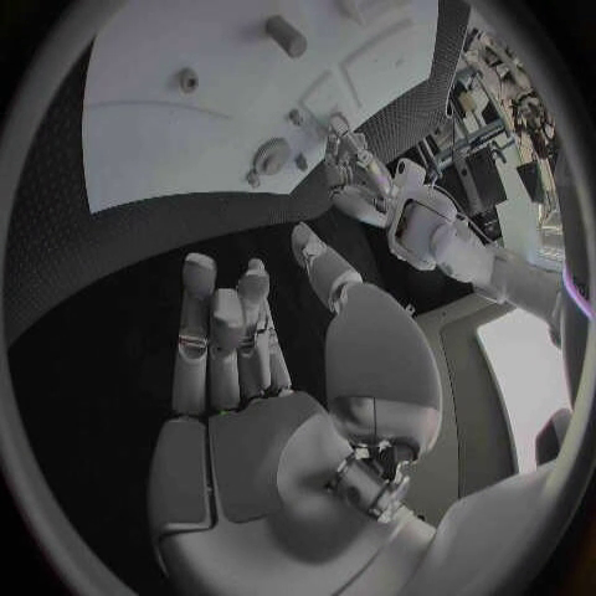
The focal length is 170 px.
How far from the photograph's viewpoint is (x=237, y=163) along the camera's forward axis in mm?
204

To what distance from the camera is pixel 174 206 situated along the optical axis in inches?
7.74

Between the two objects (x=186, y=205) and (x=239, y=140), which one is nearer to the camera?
(x=239, y=140)

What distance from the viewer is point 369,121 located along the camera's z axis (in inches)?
9.76

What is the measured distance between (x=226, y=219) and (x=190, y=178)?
16.1 cm

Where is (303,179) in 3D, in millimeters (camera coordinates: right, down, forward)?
(26, -230, 370)

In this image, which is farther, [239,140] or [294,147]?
[294,147]

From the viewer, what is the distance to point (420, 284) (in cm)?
218.8

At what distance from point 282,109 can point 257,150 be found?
0.063 metres

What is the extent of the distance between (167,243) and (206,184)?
0.132 metres

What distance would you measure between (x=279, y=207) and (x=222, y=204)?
0.209 metres

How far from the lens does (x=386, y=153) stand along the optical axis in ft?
1.427

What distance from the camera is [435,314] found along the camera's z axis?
2046 mm

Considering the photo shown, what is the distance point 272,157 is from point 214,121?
10.3 cm

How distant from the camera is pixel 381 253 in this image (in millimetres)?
2439

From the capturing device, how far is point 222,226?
350 millimetres

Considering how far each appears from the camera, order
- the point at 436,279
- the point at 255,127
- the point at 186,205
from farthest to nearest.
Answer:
the point at 436,279, the point at 186,205, the point at 255,127

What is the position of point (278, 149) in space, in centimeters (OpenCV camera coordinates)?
(-2.1, -17.4, 20.9)

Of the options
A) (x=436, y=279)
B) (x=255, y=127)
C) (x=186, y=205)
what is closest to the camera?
(x=255, y=127)

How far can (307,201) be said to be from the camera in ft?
1.732

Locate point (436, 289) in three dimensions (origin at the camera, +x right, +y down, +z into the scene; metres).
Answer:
(2.247, -0.085, 2.044)

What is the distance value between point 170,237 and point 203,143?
171 millimetres
